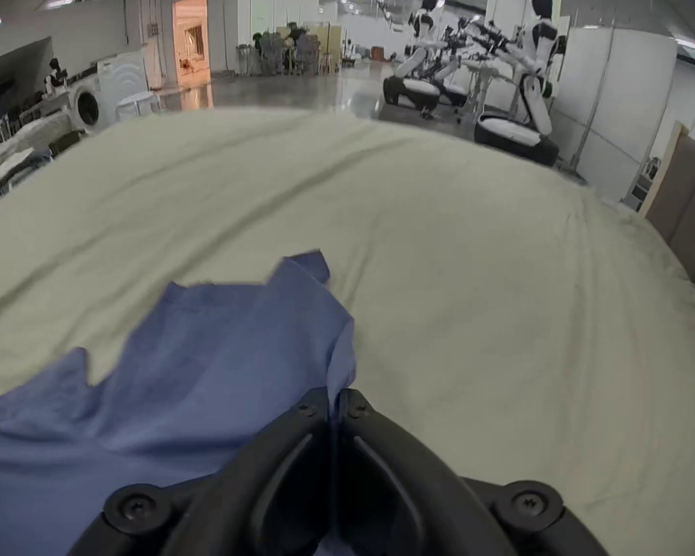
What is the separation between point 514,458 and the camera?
5.50 inches

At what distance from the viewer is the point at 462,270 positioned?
0.264 metres

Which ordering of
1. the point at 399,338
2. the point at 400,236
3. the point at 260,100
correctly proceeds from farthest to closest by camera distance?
the point at 260,100
the point at 400,236
the point at 399,338

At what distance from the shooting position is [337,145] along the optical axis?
1.575ft

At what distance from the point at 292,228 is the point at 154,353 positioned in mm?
181

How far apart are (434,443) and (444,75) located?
5117mm

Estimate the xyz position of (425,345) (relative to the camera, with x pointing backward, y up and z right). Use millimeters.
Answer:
(-199, -51, 59)

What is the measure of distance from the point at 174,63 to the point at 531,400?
8824 mm

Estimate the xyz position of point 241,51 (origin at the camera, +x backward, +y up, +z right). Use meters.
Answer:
(-4.846, 5.419, -2.445)

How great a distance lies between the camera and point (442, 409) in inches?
6.50

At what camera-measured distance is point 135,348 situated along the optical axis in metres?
0.153

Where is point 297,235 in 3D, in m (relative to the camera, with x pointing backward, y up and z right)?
(-0.275, 0.043, -0.050)

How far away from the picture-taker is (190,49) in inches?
193.74

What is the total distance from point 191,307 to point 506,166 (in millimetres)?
660

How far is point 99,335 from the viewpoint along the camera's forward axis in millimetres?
163

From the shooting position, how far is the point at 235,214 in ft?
0.957

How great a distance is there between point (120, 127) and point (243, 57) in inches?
260.18

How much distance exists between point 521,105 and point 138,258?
16.669ft

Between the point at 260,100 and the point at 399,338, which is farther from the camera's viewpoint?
the point at 260,100

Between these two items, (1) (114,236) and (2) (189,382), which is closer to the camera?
(2) (189,382)

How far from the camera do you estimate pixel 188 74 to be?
5.417 m

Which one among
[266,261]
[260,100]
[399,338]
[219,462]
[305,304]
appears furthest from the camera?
[260,100]

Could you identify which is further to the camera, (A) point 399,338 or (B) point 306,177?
(B) point 306,177
